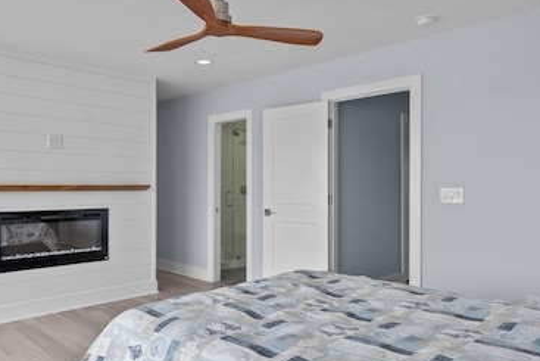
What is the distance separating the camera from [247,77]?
5.16 meters

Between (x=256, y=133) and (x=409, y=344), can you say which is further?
(x=256, y=133)

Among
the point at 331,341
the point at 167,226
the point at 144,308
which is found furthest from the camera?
the point at 167,226

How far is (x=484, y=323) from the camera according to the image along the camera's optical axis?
210 cm

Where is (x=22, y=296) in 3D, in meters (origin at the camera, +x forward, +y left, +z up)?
(3.96, 2.26, -1.06)

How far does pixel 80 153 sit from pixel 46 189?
0.53 metres

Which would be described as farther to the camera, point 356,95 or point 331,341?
point 356,95

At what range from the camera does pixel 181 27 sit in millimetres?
3441

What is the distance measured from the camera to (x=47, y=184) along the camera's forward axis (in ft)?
13.4

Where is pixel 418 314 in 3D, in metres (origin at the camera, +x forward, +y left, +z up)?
(2.18, -0.65, -0.60)

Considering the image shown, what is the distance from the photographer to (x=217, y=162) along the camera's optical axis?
5.64 m

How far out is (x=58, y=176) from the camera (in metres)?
4.23

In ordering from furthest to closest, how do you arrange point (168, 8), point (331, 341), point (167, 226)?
point (167, 226) → point (168, 8) → point (331, 341)

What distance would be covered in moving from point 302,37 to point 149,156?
2.80 meters

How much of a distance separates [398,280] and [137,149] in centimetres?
344

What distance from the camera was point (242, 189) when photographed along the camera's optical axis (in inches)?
270

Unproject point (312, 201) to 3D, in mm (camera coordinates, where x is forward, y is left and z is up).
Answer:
(4609, -393, -201)

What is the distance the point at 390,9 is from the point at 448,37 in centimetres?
79

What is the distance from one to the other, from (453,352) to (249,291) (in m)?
1.08

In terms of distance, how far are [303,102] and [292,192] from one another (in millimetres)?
918

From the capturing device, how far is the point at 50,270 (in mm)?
4174

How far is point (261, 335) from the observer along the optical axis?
5.95 ft
